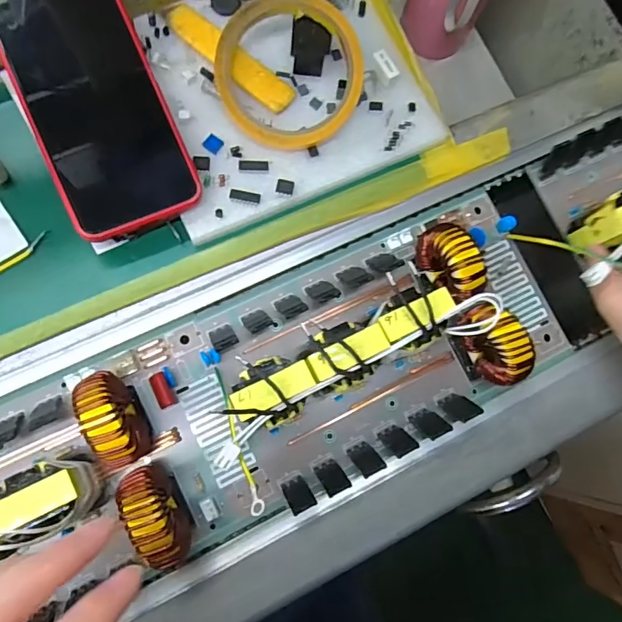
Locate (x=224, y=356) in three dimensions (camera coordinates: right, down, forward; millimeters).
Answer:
(-56, 30, 309)

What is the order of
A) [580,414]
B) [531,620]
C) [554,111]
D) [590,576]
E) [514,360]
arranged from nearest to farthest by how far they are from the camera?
[514,360], [580,414], [554,111], [590,576], [531,620]

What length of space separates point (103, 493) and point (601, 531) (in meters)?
0.962

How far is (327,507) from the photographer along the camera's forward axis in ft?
0.970

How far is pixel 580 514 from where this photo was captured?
0.941 meters

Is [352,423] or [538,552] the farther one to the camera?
[538,552]

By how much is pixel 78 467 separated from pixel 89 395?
4.0 centimetres

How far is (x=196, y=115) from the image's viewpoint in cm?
31.3

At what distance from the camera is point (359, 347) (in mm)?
266

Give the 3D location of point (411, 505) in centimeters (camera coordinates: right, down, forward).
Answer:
(6.1, 12.0, 29.3)

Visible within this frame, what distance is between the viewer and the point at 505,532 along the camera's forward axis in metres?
1.218

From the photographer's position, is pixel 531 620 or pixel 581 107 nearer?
pixel 581 107

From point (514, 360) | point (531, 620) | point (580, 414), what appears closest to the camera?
point (514, 360)

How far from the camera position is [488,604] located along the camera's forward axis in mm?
1207

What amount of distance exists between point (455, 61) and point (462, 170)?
0.220 metres

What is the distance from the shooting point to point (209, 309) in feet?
1.025

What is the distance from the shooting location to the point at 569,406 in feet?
1.051

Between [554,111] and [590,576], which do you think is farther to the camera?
[590,576]

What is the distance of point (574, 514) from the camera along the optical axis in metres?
0.961

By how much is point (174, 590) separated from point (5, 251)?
0.225 metres

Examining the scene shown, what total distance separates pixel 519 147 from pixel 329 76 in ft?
0.471

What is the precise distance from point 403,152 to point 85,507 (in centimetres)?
28.8

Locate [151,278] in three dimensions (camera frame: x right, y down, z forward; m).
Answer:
(-0.098, -0.020, 0.296)
